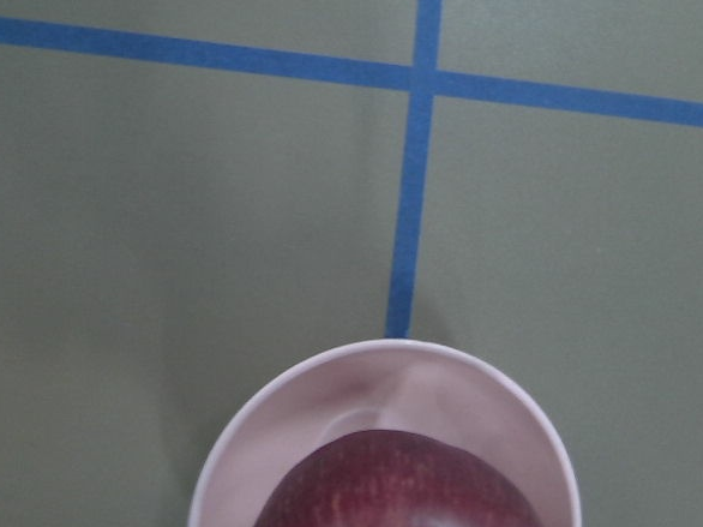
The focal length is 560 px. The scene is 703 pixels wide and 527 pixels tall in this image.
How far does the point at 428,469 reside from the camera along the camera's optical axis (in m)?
0.153

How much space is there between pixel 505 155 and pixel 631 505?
0.159m

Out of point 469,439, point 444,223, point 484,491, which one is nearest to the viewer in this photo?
point 484,491

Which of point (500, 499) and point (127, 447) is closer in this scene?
point (500, 499)

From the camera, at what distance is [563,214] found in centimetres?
23.2

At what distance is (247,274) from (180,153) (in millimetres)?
54

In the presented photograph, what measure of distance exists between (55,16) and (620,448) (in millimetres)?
288

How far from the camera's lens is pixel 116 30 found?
216mm

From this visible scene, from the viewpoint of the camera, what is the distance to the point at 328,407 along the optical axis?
0.206m

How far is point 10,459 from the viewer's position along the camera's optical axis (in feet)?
0.697

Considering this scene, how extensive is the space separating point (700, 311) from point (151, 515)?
0.793ft

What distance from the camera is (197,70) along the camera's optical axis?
218 mm

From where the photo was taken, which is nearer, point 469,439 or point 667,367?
point 469,439

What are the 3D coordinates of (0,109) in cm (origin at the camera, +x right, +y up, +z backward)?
(-13.5, 5.9, -21.3)

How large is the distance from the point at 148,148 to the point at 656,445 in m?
0.244

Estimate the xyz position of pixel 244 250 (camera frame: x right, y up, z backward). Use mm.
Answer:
(-42, 5, -220)

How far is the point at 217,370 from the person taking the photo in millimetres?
218

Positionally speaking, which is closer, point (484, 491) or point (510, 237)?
point (484, 491)

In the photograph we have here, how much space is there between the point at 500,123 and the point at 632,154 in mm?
58

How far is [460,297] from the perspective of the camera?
0.752 feet

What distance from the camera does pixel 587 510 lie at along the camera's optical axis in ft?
0.771

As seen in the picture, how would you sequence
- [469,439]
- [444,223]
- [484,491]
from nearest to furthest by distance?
[484,491] < [469,439] < [444,223]

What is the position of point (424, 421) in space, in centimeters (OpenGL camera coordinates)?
(2.7, -6.0, -20.9)
